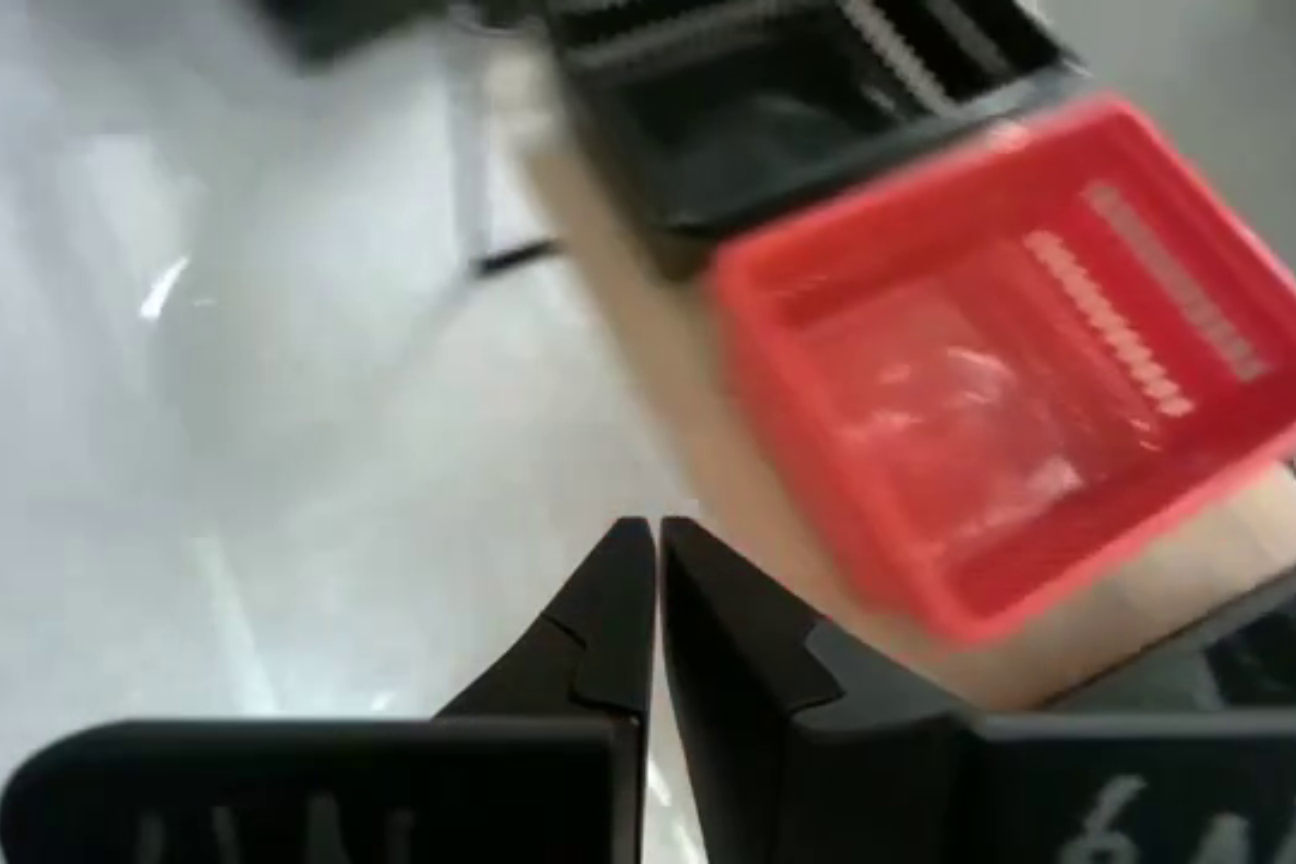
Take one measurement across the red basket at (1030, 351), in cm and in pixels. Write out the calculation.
Actual span ≈ 11.2 cm
Edge pixels: (914, 168), (1149, 539)
Span in the image = √((1149 - 914)² + (539 - 168)²) = 439 px
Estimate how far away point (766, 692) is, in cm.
6.1
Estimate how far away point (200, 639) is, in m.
0.352
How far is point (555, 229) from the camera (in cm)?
27.9
